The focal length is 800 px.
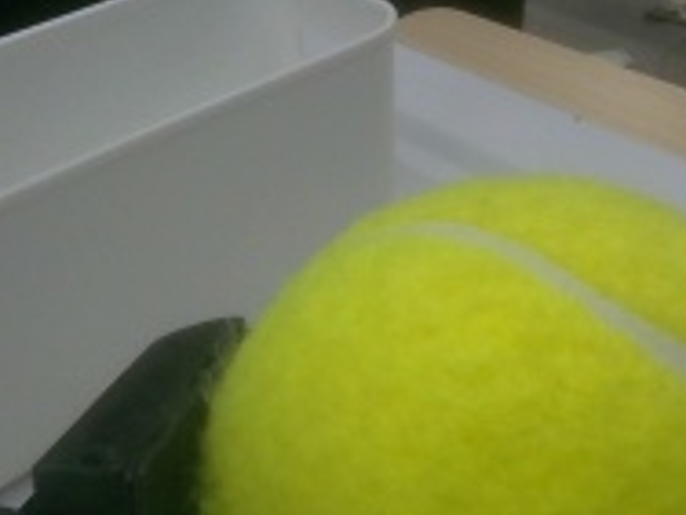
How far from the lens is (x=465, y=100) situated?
0.419 meters

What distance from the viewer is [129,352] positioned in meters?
0.260

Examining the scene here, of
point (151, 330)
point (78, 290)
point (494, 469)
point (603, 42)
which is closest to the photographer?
point (494, 469)

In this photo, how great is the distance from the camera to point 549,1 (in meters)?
2.154

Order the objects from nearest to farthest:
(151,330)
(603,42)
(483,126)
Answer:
(151,330), (483,126), (603,42)

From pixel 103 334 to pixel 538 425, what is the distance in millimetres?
211

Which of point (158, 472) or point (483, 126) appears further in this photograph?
point (483, 126)

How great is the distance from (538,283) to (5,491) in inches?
9.16

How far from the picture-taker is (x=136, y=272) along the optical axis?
0.249 metres

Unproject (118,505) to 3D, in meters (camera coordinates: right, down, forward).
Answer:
(-0.018, 0.020, 0.066)

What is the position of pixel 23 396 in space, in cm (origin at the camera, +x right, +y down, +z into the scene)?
(-9.3, 4.1, 24.2)

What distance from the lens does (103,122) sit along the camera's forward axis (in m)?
0.317

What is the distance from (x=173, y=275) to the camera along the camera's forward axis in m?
0.258

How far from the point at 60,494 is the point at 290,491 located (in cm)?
1.9

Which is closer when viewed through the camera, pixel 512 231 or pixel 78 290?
pixel 512 231

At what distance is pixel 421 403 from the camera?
6.2 cm

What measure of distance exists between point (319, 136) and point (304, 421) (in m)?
0.214

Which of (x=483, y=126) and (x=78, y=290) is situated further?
(x=483, y=126)

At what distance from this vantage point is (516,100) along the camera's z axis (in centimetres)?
41.6

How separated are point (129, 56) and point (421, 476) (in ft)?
0.930

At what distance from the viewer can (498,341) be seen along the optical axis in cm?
6.3

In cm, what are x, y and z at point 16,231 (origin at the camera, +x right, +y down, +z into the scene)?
(-8.4, -0.6, 21.8)

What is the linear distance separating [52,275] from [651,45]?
193.3cm
